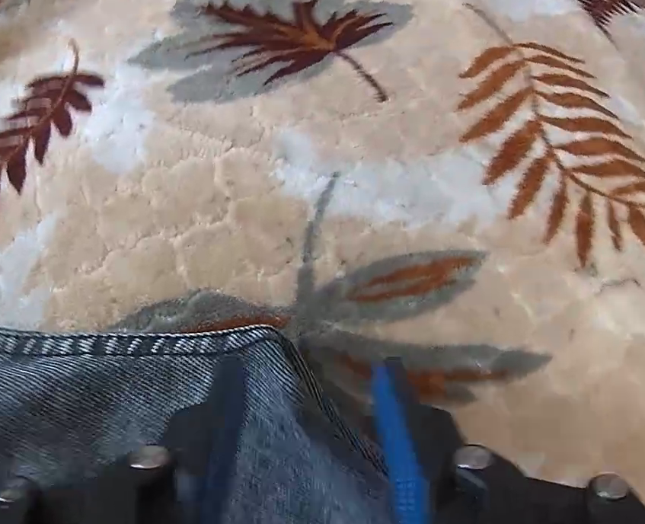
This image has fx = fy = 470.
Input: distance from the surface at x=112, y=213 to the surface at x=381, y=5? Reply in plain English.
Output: It's about 8.0 in.
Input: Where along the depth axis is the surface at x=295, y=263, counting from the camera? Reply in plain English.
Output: The surface at x=295, y=263 sits about 7.2 in away.
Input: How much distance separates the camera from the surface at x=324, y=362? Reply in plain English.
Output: It's about 6.6 in away.
